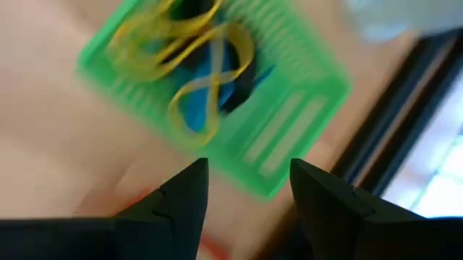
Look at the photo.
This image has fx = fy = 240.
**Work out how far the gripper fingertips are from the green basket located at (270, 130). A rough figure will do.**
11 centimeters

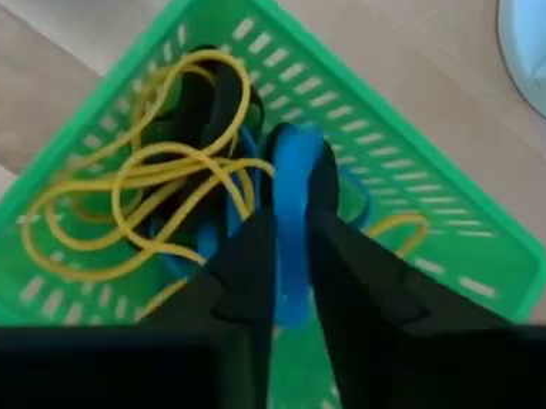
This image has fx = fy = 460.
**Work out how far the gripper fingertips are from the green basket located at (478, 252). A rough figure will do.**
10 centimeters

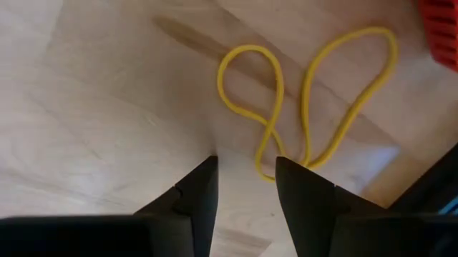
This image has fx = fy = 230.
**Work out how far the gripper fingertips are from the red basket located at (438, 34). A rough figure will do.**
9 centimeters

